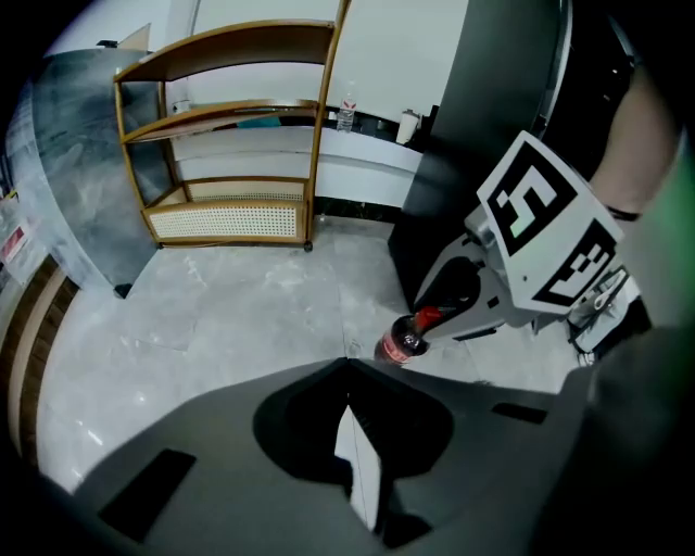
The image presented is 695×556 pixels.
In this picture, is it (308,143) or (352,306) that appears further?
(308,143)

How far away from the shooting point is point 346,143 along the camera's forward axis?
0.573 m

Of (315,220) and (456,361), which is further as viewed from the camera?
(315,220)

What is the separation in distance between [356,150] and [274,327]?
74.1 cm

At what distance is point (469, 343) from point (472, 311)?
517 millimetres

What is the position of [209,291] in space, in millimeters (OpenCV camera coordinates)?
(-431, 41, 422)

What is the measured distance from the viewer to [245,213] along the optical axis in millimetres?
460

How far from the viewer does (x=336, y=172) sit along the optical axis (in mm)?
665

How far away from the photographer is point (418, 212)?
0.494 metres

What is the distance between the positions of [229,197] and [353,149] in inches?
24.46

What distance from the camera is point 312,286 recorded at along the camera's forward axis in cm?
51.3

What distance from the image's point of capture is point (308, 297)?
19.06 inches

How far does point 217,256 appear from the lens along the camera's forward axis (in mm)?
519

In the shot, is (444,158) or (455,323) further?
(444,158)

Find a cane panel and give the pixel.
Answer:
(229, 131)

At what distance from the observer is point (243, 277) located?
484 mm

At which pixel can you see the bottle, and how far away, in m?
(404,342), 0.197 m

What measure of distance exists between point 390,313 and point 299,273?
1.069ft

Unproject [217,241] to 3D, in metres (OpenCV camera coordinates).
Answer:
(-0.489, -0.139, 0.517)
